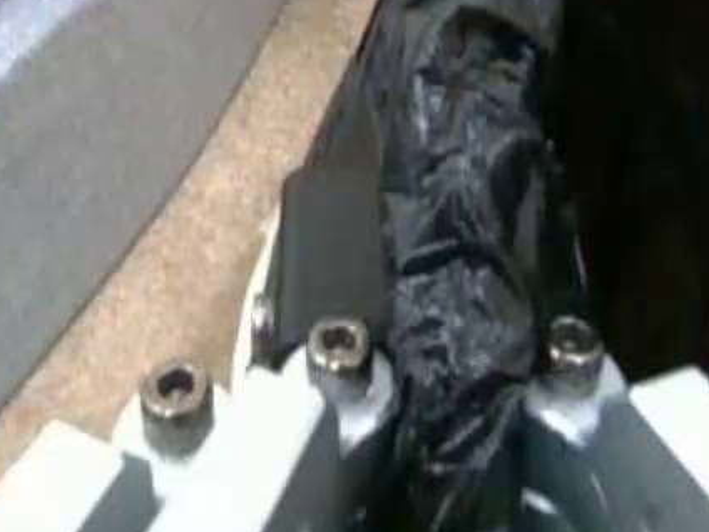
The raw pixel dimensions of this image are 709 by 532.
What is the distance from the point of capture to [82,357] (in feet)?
1.86

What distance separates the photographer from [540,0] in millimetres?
120

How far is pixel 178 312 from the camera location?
58.5 cm

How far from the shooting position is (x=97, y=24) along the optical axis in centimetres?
51.1

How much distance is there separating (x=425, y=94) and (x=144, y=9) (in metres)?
0.47

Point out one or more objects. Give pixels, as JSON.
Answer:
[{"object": "bag", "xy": [462, 218]}]

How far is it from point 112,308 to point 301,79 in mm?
225

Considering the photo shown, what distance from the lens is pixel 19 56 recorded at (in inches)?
18.37

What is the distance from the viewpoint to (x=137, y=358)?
56.7cm

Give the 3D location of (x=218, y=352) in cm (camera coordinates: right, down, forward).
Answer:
(-9.4, 4.3, 56.9)

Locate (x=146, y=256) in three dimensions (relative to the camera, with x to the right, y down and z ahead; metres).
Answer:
(-0.155, -0.006, 0.608)

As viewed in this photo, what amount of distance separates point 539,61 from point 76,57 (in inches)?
17.32

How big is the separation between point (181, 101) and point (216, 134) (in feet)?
0.19

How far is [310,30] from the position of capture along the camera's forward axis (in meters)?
0.73

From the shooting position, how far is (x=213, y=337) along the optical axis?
0.57m
